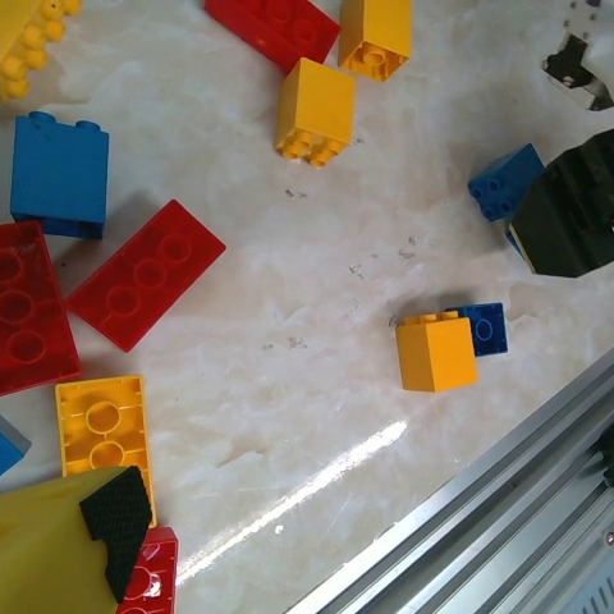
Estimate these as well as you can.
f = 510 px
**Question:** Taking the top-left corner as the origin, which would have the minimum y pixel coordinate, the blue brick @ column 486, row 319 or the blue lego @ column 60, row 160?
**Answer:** the blue lego

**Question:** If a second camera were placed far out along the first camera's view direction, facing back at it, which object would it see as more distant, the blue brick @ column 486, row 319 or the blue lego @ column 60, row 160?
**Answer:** the blue lego

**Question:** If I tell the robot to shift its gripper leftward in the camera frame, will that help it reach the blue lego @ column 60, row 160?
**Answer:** yes

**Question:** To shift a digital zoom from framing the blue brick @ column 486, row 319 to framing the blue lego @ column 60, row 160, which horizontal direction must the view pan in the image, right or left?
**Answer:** left

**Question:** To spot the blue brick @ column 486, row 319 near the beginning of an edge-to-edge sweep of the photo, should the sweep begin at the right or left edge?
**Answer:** right

